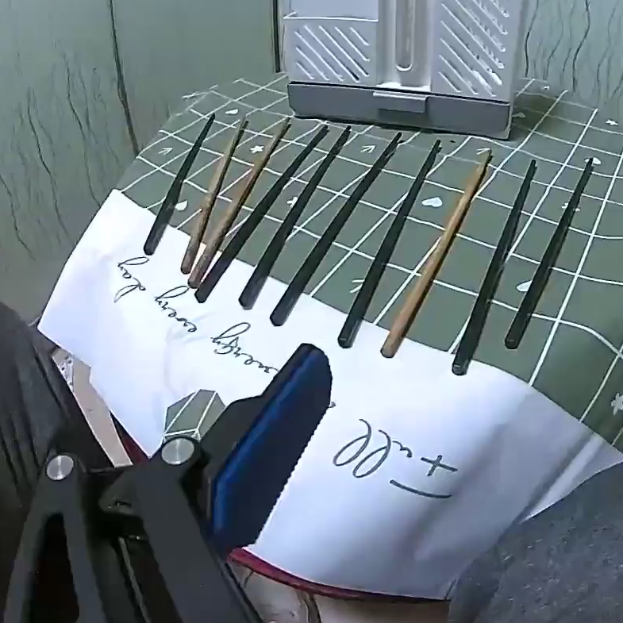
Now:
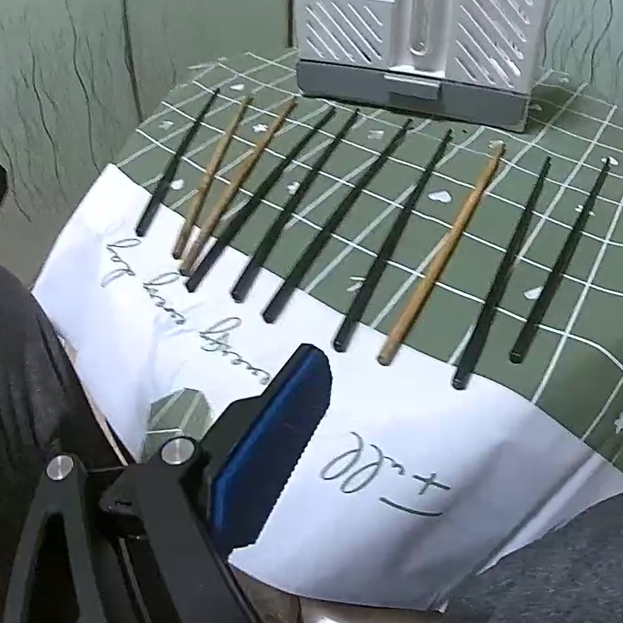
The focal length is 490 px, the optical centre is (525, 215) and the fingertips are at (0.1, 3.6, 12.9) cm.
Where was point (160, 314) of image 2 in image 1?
[173, 324]
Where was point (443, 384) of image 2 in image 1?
[444, 371]
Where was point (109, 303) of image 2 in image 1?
[121, 317]
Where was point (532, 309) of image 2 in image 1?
[524, 299]
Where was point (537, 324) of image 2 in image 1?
[529, 313]
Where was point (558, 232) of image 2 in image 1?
[545, 229]
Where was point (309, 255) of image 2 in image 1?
[312, 262]
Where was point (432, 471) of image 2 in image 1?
[439, 453]
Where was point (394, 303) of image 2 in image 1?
[393, 301]
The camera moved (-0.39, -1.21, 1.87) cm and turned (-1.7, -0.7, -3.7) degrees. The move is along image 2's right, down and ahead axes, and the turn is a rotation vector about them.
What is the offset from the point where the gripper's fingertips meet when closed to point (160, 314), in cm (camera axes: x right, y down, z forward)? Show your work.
In image 1: (173, 324)
Lens distortion: too large to triangulate
Estimated depth ≈ 21.9 cm
Right of the camera ≈ -20.9 cm
Down from the camera ≈ 5.7 cm
Offset = (right, down, depth) − fingertips = (-20.9, 5.7, 21.9) − (0.1, 3.6, 12.9) = (-21.0, 2.1, 9.0) cm
Between the fingers? no
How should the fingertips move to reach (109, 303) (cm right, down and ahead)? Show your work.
In image 1: (121, 317)
Lens distortion: too large to triangulate
Estimated depth ≈ 21.4 cm
Right of the camera ≈ -25.4 cm
Down from the camera ≈ 5.4 cm
Offset = (right, down, depth) − fingertips = (-25.4, 5.4, 21.4) − (0.1, 3.6, 12.9) = (-25.5, 1.8, 8.5) cm
Between the fingers? no
